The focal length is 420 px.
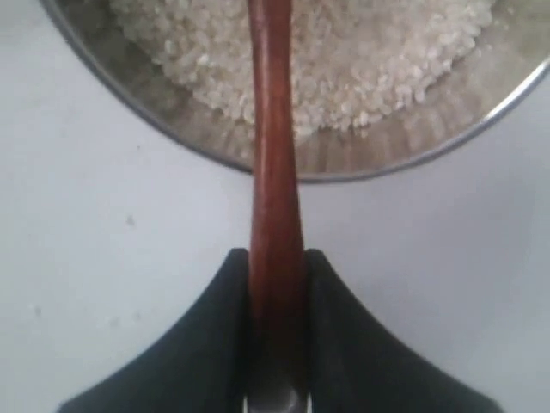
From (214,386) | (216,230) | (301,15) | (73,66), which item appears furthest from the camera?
(216,230)

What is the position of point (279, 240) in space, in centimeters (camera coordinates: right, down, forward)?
(0.1, 1.2, 9.8)

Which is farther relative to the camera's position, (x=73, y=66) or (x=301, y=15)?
(x=73, y=66)

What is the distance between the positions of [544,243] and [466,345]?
2.82 inches

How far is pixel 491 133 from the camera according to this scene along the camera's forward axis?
0.20 metres

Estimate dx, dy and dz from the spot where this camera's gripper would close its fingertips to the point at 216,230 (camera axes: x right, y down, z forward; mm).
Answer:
(-26, -12, 74)

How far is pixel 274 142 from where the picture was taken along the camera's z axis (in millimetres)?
98

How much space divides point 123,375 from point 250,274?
41mm

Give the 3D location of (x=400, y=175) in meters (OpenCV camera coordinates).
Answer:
(0.061, -0.006, 0.203)

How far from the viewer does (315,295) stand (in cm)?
9.3

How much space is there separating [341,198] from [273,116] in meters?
0.11

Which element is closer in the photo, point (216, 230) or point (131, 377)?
point (131, 377)

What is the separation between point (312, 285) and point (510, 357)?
22.0 cm

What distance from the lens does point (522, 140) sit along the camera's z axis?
0.683 ft

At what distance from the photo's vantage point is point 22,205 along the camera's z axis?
175 mm

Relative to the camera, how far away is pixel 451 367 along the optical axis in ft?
0.82

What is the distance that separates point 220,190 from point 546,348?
0.733 feet

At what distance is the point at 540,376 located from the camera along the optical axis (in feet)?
0.87

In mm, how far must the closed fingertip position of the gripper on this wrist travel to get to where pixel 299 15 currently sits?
88

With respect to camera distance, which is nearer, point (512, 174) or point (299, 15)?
point (299, 15)

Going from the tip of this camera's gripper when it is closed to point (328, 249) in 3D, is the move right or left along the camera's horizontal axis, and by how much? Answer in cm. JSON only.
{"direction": "right", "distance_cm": 2.8}

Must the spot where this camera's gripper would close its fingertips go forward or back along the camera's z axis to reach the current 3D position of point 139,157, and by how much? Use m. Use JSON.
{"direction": "forward", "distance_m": 0.057}

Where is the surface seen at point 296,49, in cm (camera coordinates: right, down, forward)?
(0.8, -4.5, 14.0)

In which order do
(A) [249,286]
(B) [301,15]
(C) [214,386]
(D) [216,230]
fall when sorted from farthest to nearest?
(D) [216,230] > (B) [301,15] > (A) [249,286] > (C) [214,386]

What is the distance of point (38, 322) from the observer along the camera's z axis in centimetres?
19.3

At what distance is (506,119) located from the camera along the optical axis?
203 mm

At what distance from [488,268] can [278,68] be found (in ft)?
0.62
